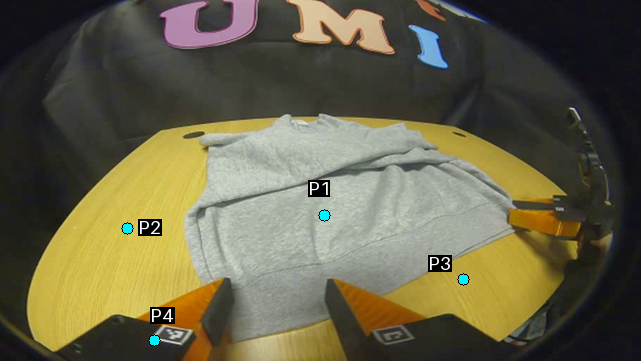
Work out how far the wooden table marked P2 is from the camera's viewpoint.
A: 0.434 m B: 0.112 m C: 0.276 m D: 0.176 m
D: 0.176 m
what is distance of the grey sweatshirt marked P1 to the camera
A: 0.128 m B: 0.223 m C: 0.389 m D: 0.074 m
B: 0.223 m
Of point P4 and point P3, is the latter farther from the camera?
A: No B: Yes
B: Yes
